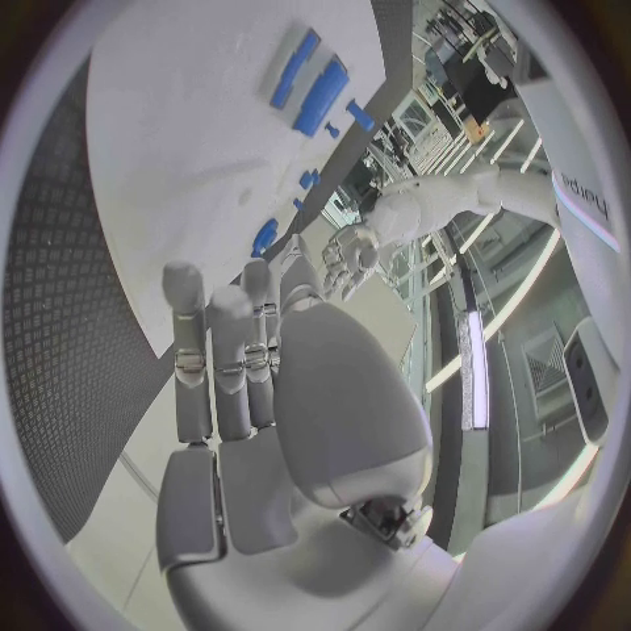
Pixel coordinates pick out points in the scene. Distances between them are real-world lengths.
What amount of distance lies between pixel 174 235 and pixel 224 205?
0.059 meters

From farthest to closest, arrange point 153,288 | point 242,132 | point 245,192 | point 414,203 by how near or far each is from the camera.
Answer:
1. point 414,203
2. point 245,192
3. point 153,288
4. point 242,132

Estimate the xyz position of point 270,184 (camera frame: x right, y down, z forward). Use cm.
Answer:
(-5.2, -13.9, 20.8)

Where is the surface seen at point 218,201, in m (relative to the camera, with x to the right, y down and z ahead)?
(-0.086, -0.087, 0.144)

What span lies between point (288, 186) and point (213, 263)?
0.155 meters

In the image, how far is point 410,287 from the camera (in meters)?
2.470

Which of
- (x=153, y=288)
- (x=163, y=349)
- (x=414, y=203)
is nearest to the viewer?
(x=153, y=288)

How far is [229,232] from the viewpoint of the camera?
20.5 centimetres

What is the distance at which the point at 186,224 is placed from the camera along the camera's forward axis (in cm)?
12.3

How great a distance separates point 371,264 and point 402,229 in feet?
0.303

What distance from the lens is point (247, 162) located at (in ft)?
0.453

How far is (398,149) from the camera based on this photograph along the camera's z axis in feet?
1.849

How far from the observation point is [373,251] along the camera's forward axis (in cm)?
32.1

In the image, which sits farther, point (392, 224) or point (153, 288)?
point (392, 224)

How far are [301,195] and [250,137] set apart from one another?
26.4cm

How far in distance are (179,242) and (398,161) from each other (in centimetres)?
83.4

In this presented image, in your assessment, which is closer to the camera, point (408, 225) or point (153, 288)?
point (153, 288)

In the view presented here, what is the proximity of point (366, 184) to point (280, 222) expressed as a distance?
1.576m

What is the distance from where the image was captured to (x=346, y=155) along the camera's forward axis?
418 mm

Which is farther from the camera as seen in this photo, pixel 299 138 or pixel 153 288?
pixel 299 138

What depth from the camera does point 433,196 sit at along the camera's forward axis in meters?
0.293

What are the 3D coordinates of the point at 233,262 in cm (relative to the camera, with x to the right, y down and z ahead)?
(-13.4, -7.4, 29.1)

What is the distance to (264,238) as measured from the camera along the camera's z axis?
12.08 inches
